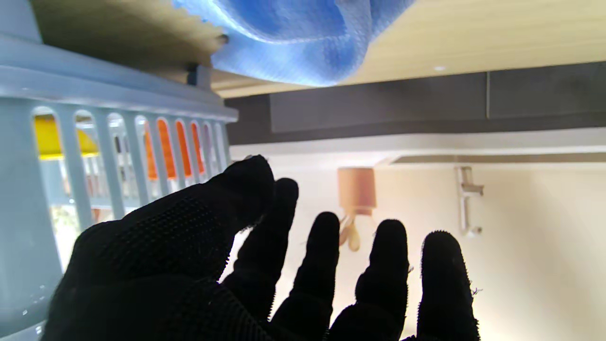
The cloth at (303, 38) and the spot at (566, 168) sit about 45.9 centimeters from each other.
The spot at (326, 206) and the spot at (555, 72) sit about 39.6 centimeters from each other.
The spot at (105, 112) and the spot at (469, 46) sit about 34.3 centimeters from each other.
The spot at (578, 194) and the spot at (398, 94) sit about 29.2 centimeters from each other.
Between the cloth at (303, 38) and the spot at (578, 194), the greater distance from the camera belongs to the spot at (578, 194).
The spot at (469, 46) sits 27.2 centimeters from the camera.
